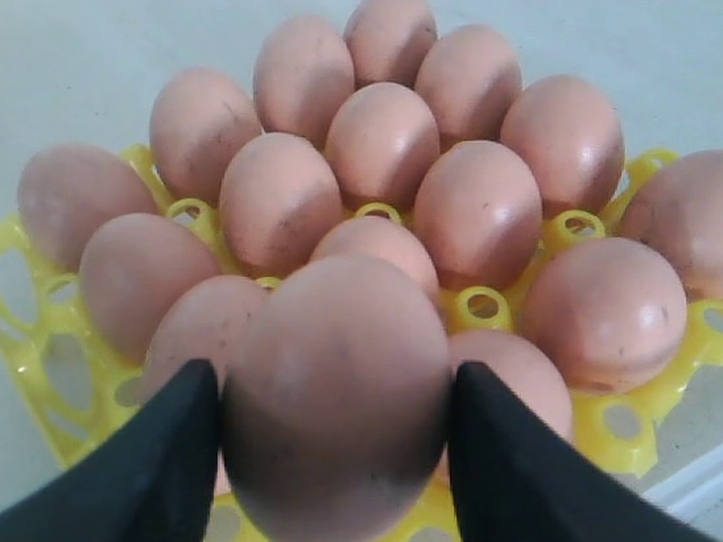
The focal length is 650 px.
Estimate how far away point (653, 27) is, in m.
0.368
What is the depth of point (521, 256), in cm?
20.1
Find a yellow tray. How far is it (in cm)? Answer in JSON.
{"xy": [74, 431], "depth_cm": 20.4}
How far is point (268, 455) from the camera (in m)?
0.103
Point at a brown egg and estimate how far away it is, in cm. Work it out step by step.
Pixel: (561, 125)
Edge pixels: (533, 83), (604, 203)
Size in pixels = sqrt((604 - 533)**2 + (203 - 83)**2) = 139 px
Actual size ~ 4.9 cm
Depth = focal length * actual size / size in pixels = 650 * 4.9 / 139 = 22.9 cm
